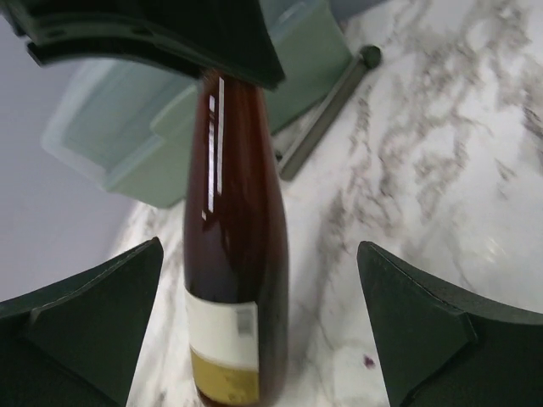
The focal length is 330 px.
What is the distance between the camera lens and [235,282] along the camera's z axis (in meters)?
0.205

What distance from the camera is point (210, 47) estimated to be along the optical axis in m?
0.164

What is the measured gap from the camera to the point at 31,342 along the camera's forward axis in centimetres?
7.0

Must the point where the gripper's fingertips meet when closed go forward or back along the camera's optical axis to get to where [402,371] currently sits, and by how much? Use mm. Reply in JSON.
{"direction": "back", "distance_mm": 49}

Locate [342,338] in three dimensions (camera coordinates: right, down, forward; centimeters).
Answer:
(5.7, 11.1, 28.0)

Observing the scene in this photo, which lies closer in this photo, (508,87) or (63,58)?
(63,58)

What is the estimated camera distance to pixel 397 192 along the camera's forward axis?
31.0 centimetres

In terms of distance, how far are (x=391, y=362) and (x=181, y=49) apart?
0.162 m

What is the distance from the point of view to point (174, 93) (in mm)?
426

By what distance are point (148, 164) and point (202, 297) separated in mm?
324

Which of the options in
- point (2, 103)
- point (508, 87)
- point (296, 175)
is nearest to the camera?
point (508, 87)

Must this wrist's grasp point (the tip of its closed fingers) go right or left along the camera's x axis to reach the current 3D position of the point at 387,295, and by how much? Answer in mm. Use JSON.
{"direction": "right", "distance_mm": 45}

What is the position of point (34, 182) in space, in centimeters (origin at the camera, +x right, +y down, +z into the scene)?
(-43.6, -4.5, 59.7)

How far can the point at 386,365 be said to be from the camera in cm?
11.4

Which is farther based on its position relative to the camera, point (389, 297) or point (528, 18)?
point (528, 18)

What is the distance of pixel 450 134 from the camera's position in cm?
30.1

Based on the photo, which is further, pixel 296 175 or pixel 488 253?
pixel 296 175

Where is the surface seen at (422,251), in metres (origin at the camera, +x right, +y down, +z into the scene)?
(0.121, 0.036, 0.269)

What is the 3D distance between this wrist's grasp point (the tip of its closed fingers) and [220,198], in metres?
0.057

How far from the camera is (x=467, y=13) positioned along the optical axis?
1.163ft

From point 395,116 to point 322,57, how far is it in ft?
0.383

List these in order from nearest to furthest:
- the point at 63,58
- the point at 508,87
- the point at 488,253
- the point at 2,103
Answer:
the point at 63,58, the point at 488,253, the point at 508,87, the point at 2,103

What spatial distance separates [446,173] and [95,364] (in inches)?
11.31

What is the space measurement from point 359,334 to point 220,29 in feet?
0.791

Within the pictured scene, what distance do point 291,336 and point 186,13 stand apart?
27.0 cm

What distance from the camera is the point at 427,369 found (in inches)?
3.30

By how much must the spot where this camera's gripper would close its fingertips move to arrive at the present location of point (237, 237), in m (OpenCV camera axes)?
(-0.015, -0.001, 0.050)
